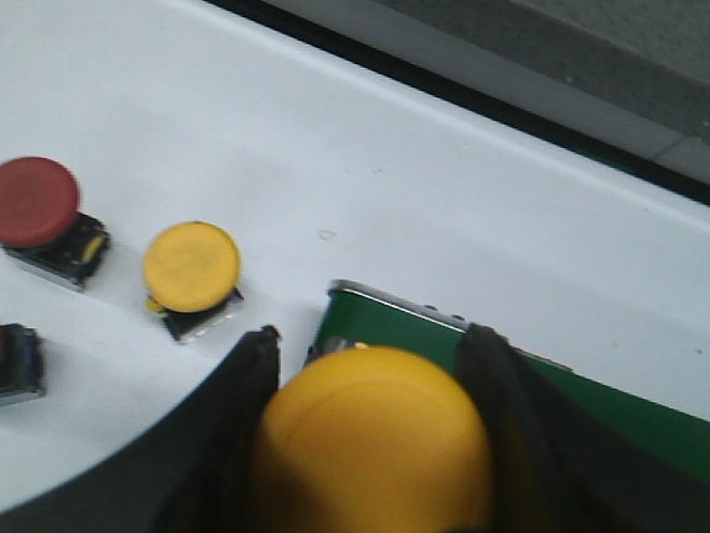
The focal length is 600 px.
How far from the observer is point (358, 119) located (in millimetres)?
366

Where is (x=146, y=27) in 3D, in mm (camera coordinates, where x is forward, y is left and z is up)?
(355, 124, 141)

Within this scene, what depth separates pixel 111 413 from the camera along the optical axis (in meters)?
0.292

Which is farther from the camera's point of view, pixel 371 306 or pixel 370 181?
pixel 370 181

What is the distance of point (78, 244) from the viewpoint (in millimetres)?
274

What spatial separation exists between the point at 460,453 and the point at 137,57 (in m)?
0.327

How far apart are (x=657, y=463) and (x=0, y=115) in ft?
1.148

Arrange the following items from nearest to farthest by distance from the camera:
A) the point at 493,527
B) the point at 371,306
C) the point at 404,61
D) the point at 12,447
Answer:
1. the point at 493,527
2. the point at 371,306
3. the point at 12,447
4. the point at 404,61

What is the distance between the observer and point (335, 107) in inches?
14.38

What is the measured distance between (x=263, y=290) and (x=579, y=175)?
0.216m

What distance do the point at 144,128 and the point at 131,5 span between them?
83mm

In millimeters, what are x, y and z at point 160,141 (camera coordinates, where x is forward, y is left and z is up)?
(337, 108, 70)

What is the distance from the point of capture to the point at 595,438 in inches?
3.27

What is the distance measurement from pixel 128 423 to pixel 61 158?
0.469 feet

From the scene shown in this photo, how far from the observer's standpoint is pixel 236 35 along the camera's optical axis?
0.366 m

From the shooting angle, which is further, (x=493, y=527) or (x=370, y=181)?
(x=370, y=181)

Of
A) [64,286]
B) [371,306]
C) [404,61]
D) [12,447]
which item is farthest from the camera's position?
[404,61]

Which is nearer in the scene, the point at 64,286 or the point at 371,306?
the point at 371,306

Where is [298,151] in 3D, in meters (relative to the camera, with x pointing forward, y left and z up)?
(0.352, 0.033, 0.068)

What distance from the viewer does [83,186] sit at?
321 millimetres

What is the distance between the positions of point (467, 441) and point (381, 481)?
0.59 inches

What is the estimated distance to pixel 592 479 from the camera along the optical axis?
0.072 metres

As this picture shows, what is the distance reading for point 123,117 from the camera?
0.336 meters
